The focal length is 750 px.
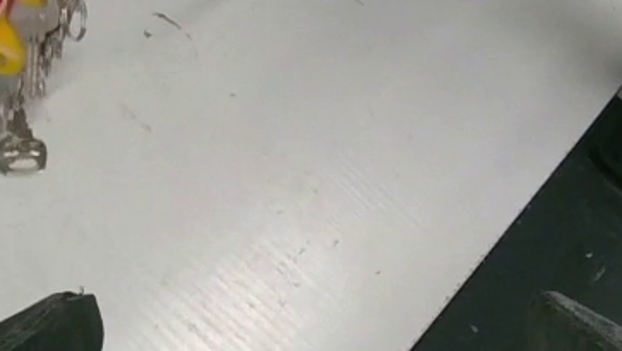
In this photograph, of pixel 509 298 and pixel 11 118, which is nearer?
pixel 11 118

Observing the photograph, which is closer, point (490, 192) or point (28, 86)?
point (28, 86)

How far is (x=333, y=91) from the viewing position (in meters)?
0.448

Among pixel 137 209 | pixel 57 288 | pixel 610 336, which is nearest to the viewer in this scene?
pixel 610 336

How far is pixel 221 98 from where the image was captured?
423mm

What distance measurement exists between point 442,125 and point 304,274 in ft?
0.452

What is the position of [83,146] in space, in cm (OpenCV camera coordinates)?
(-11.8, -1.5, 38.7)

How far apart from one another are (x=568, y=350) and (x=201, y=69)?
1.094ft

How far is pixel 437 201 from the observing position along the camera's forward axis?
1.448ft

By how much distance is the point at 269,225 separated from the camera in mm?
402

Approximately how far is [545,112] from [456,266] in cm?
13.6

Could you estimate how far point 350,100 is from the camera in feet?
1.475

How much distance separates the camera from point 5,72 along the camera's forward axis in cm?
37.9

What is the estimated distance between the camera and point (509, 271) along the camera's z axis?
438mm

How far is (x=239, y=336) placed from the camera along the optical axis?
372mm

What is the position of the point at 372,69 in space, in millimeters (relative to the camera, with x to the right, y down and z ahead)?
(38, -65, 463)

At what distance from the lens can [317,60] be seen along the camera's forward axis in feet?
1.487

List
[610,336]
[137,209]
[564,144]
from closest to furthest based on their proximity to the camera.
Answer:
[610,336] → [137,209] → [564,144]

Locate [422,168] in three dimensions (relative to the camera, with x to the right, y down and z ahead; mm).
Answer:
(67, -4, 447)

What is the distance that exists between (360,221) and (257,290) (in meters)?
0.074

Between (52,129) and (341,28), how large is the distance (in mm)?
186

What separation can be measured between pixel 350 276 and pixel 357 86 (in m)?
0.120

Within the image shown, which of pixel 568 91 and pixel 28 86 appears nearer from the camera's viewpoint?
pixel 28 86
